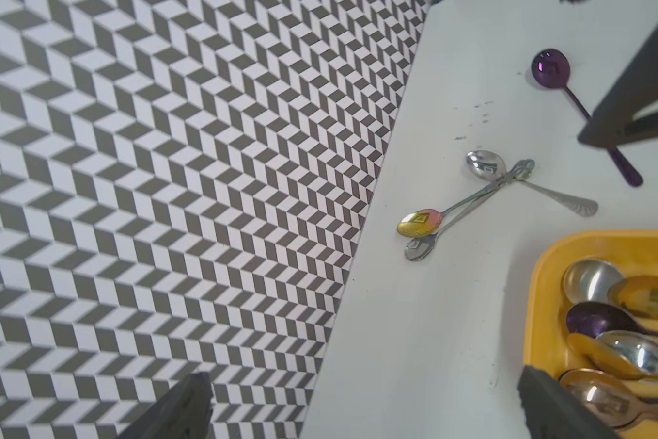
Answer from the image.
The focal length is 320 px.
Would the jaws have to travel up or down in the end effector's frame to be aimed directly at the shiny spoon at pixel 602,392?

down

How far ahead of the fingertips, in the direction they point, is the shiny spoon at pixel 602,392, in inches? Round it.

4 in

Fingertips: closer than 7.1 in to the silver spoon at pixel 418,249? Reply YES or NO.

NO

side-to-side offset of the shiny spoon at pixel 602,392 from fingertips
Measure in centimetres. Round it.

21 cm right

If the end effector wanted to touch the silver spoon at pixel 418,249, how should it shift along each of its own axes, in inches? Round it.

4 in right, 8 in down and 13 in forward

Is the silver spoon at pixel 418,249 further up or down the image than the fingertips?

up

